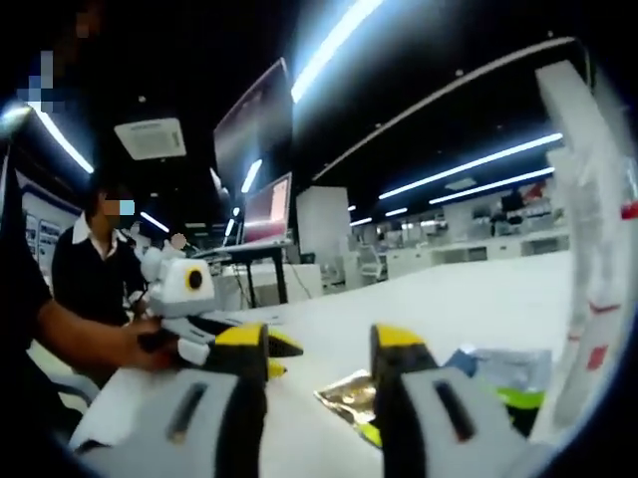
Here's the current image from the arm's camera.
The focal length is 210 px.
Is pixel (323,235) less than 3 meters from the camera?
nope
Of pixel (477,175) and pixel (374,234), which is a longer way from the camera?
pixel (374,234)
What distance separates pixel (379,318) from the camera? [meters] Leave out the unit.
0.36
